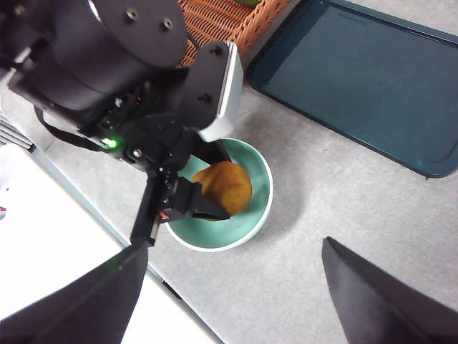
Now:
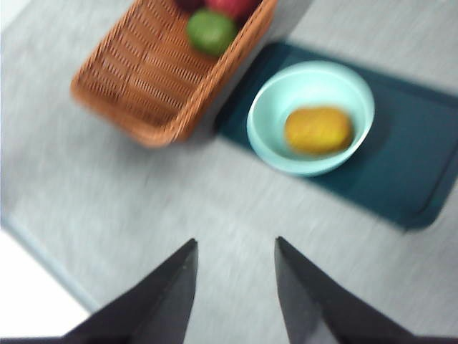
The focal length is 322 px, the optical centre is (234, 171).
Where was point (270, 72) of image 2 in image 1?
[303, 26]
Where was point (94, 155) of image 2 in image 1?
hidden
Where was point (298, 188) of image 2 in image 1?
[323, 135]
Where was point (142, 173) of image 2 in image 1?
hidden
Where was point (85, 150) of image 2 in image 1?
hidden
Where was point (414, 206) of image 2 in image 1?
[436, 155]
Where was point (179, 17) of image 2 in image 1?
out of view
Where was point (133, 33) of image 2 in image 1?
out of view
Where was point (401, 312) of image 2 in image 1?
[414, 252]
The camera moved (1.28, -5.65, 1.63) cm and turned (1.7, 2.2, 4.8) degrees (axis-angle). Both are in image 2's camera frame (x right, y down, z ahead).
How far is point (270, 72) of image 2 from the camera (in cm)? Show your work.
In image 1: (303, 26)
Lens distortion: small
Corrected for the turn = (303, 26) rotated by (-1.7, -2.2, -4.8) degrees = (278, 34)
Parallax in y = 34 - 72 = -38 px
Pixels from centre = 34 - 171 = -137 px
Depth = (focal length * move down - pixels from centre * move ahead) / parallax = (322 * (-5.65) - (-137) * 1.63) / (-38) = (-1819.3 - (-223.31)) / (-38) = -1595.99 / (-38) = 42.0 cm
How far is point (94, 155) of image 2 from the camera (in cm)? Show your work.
In image 1: hidden, so can't triangulate
Depth by eye ≈ 45.5 cm
